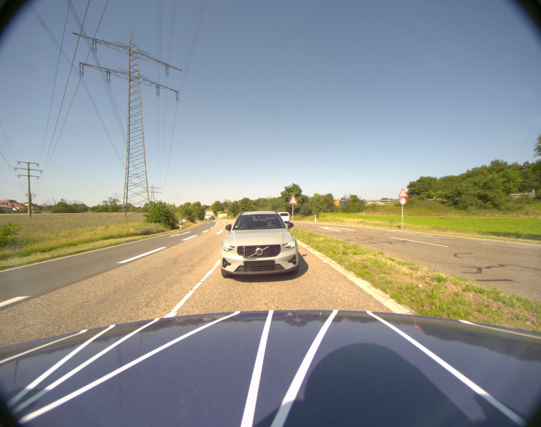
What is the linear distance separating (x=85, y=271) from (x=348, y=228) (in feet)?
60.3

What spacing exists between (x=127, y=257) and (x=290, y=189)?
1612 inches

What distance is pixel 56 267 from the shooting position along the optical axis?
6850 millimetres

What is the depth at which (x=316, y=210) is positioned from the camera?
36.6m

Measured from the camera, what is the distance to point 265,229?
20.2 feet

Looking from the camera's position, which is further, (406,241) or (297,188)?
(297,188)

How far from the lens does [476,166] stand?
73.3 m

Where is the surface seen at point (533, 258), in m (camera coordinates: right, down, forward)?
(8.12, 1.33, 5.89)

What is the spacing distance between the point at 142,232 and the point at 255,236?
701 inches

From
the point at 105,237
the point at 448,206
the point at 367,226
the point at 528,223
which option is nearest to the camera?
the point at 105,237

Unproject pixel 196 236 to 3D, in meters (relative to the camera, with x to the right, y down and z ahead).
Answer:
(-6.28, 1.72, 15.85)

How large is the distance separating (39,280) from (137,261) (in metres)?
2.42

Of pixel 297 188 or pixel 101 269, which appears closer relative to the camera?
pixel 101 269

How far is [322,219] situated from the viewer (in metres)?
32.7

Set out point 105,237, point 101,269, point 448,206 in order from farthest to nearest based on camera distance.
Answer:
point 448,206 → point 105,237 → point 101,269

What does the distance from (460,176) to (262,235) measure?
99005 millimetres

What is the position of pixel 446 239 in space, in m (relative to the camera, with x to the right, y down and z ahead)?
(9.35, 1.25, 10.18)

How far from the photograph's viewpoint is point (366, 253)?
6.65 metres

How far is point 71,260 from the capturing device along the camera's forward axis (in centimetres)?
804

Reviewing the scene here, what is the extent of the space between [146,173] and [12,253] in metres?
53.7

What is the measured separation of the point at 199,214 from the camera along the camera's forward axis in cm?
7513

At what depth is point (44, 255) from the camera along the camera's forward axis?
9.17 metres

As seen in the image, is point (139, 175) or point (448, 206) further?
point (139, 175)
